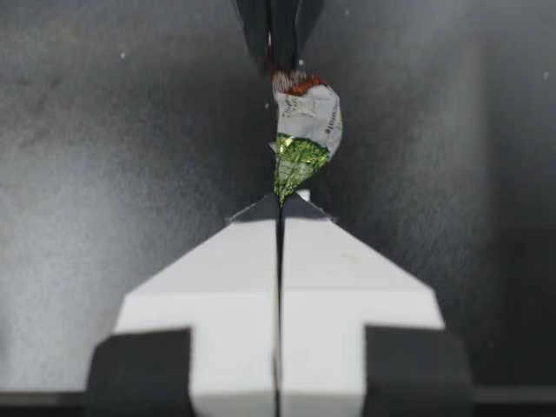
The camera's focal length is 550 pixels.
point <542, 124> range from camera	0.382 meters
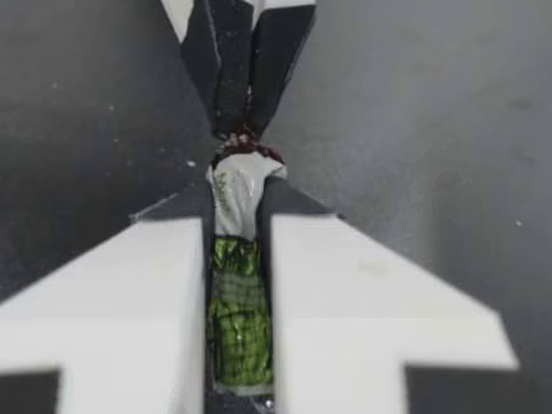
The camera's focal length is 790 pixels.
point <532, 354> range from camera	0.386 meters
